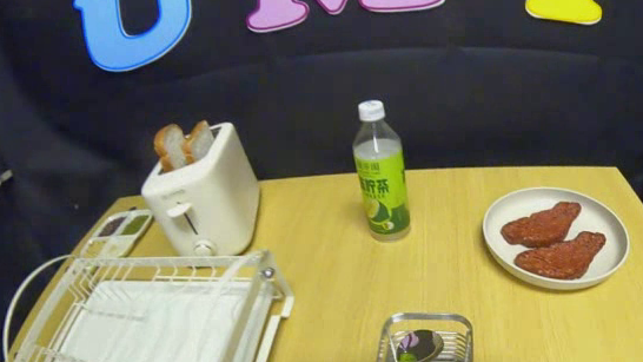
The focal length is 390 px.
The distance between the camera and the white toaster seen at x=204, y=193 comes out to 521 millimetres.
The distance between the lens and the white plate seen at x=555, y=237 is 429 millimetres.
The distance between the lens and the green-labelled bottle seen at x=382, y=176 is 478 millimetres.
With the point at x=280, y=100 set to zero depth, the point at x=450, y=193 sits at -145 millimetres.
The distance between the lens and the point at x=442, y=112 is 707 millimetres.
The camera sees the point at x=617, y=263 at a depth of 346 millimetres.
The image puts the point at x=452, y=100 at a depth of 691 millimetres.
